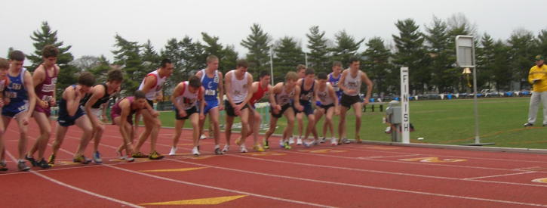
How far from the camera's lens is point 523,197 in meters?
5.18

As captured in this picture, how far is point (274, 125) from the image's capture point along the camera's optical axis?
11062 millimetres

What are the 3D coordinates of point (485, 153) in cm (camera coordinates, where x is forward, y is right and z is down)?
(940, 391, 90)

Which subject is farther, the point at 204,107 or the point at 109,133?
the point at 109,133

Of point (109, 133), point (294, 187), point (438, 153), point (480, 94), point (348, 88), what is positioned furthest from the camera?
point (480, 94)

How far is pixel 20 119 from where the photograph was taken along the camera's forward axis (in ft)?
24.2

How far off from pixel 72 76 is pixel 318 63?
99.7 ft

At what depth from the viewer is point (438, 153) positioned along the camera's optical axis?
31.1 ft

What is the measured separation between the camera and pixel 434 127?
50.1ft

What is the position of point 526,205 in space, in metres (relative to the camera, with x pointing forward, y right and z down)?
(4.78, 2.37, 0.95)

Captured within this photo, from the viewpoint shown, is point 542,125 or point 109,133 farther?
point 109,133

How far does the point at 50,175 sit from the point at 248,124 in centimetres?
469

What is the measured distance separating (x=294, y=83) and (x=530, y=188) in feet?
19.2

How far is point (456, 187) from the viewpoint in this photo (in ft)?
18.9

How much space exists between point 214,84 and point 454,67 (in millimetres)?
59553

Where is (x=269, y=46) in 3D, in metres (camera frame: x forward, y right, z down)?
(67.81, -0.50, -7.62)

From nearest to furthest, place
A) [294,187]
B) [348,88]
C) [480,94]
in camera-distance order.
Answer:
[294,187] < [348,88] < [480,94]

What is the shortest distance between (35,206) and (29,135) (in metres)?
15.4

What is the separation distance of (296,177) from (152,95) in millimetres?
3681

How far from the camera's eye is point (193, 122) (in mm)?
9352

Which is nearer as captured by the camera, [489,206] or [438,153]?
[489,206]

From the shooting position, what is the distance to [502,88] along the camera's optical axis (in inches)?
2645

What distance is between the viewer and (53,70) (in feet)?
26.7
